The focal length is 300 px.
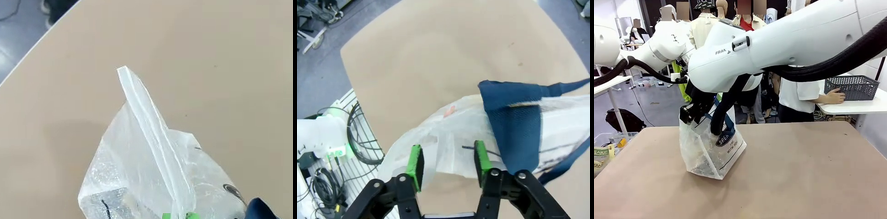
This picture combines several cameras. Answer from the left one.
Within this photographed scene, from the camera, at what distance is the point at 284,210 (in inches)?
16.94

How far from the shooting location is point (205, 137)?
0.411 metres

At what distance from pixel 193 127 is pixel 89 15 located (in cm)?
20.7

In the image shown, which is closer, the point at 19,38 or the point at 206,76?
the point at 206,76

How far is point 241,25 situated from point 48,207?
380mm

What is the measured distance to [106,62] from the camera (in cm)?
39.0

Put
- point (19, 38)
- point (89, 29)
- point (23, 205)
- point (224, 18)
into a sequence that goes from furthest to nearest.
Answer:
point (19, 38) → point (224, 18) → point (89, 29) → point (23, 205)

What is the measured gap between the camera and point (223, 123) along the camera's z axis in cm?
42.1

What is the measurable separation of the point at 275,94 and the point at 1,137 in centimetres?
40.0

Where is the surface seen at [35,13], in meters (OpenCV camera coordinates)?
(-0.498, -0.426, 1.244)

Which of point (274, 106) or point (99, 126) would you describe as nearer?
point (99, 126)

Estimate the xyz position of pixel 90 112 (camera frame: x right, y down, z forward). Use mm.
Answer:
(-71, 2, 378)

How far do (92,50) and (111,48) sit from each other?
0.025 metres

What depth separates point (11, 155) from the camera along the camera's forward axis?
13.64 inches

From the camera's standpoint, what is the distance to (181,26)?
0.422m

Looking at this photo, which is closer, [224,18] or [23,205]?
[23,205]

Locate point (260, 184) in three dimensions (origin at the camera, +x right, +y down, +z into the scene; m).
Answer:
(0.171, 0.111, 0.425)

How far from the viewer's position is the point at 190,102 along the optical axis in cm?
41.2

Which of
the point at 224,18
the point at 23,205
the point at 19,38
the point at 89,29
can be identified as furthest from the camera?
the point at 19,38

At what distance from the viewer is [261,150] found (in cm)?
43.1

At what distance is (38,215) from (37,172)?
0.053 m

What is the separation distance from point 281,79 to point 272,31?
0.082 m

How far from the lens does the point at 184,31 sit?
1.385 feet
